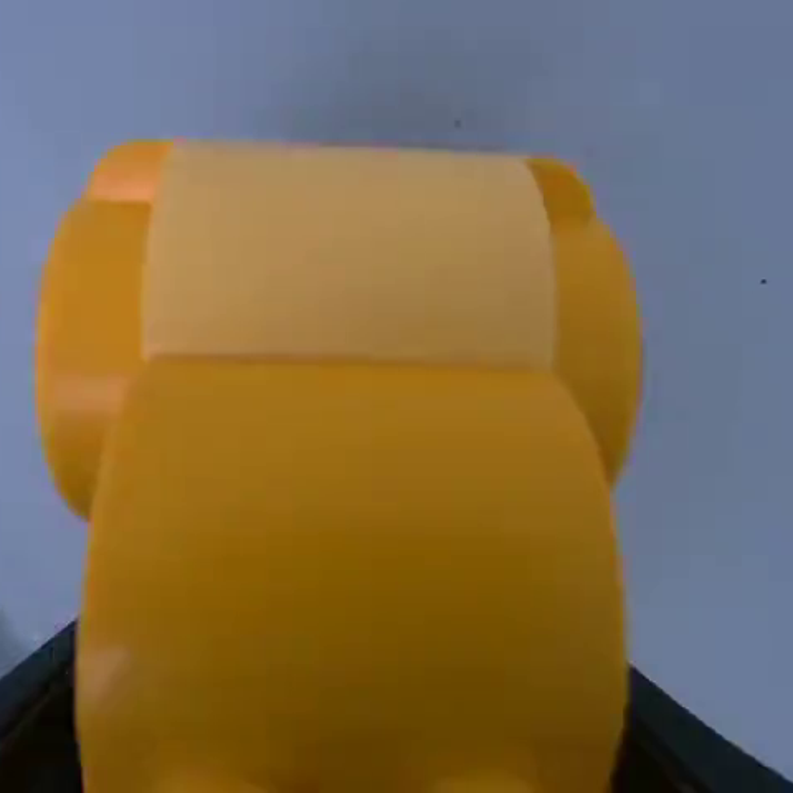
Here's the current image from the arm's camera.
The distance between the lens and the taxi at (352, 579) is 55 millimeters.
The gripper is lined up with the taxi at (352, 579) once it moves 2 millimeters to the right and 35 millimeters up.
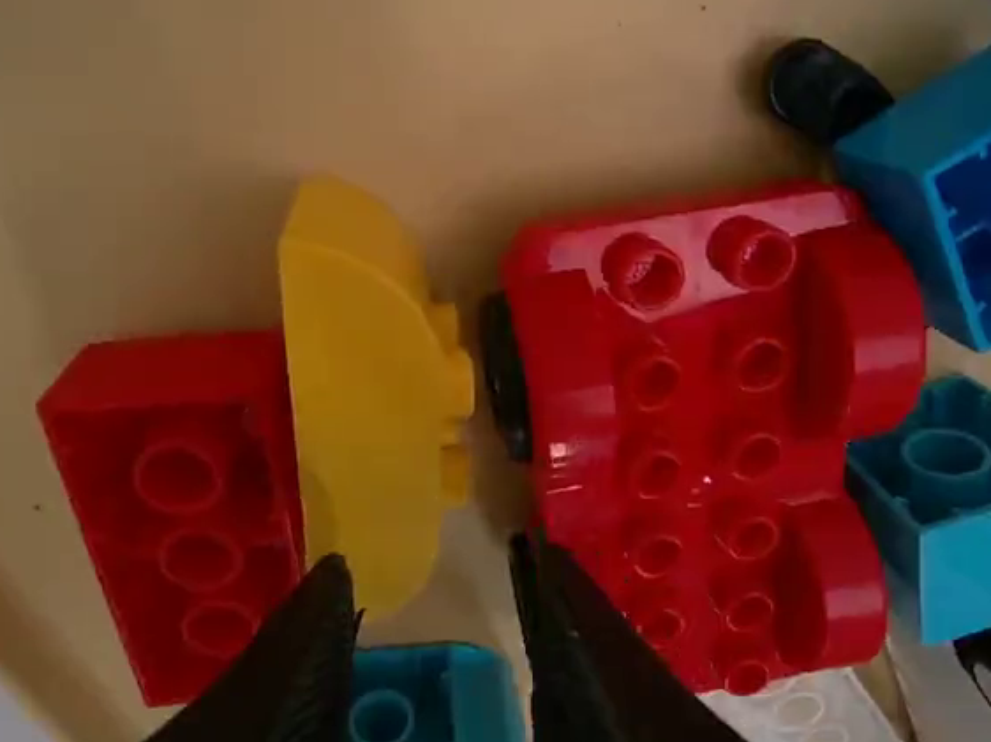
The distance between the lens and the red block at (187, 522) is 100 millimeters.
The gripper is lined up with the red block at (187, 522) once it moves 38 millimeters to the left and 4 millimeters up.
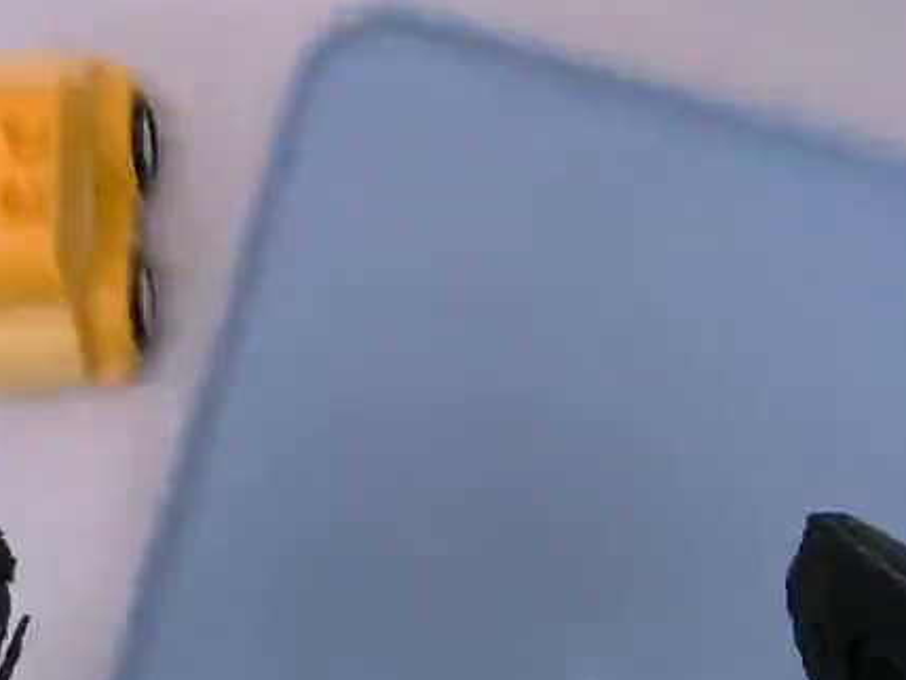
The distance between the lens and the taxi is 207 millimeters.
